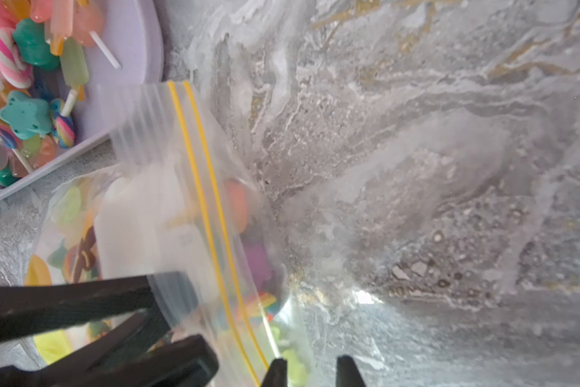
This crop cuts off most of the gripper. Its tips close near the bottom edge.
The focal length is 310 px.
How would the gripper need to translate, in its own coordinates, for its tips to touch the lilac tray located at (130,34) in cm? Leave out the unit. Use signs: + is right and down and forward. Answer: (-8.6, -8.7, 10.1)
